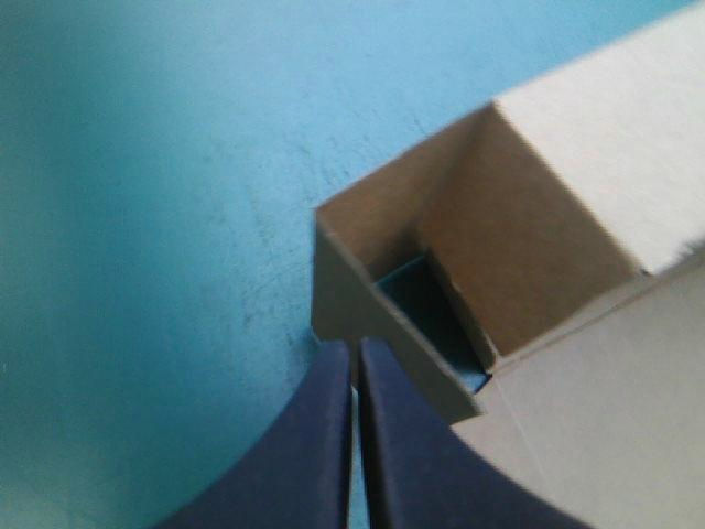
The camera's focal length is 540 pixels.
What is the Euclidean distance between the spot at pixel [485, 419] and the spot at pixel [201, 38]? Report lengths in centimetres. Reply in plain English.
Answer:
Around 38.0 cm, point to point.
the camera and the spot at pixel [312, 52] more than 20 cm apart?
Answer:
Yes.
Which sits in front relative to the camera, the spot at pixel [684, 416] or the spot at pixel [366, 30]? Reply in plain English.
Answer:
Pretty sure it's the spot at pixel [684, 416].
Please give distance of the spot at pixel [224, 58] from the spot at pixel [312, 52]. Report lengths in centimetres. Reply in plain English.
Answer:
Straight line: 7.5 cm.
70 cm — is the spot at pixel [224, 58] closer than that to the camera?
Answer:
Yes.
